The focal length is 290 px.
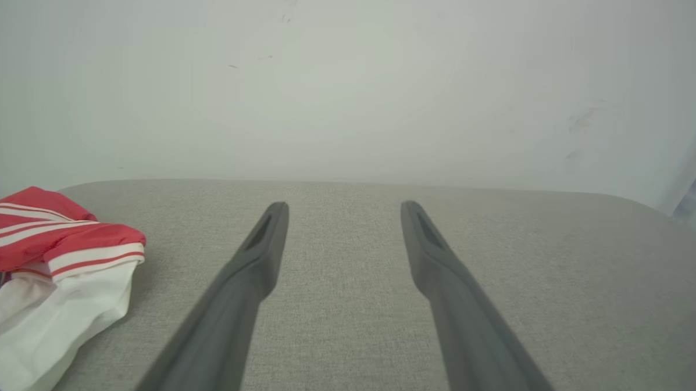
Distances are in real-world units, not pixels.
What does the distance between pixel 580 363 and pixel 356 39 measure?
0.586m

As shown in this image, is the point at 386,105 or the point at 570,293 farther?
the point at 386,105

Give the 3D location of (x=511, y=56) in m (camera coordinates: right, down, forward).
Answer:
(0.357, -0.305, 0.599)

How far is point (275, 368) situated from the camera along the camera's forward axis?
202 mm

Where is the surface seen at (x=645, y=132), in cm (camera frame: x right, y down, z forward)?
(81.3, -17.3, 71.9)

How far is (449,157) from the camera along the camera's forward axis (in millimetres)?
696

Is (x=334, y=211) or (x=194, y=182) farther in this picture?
(x=194, y=182)

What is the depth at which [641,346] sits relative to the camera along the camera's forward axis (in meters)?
0.233

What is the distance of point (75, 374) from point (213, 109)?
514 millimetres

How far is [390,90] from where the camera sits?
607 millimetres

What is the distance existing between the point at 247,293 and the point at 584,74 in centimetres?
86.3

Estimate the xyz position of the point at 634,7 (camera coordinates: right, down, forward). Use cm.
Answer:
(64.0, -42.1, 56.9)

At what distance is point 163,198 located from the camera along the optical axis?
0.399 m

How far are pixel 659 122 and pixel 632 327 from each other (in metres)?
0.807

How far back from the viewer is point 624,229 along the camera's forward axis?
41.3cm

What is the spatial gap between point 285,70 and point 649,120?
94.7 cm

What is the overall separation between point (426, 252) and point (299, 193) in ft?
1.219

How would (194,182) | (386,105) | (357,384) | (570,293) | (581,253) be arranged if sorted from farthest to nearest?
(386,105)
(194,182)
(581,253)
(570,293)
(357,384)

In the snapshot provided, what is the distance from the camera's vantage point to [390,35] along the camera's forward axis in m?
0.558

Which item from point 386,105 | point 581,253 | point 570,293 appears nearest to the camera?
point 570,293

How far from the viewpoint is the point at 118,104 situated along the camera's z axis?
0.569m

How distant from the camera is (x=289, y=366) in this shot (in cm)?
20.4

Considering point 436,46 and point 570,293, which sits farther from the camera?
point 436,46
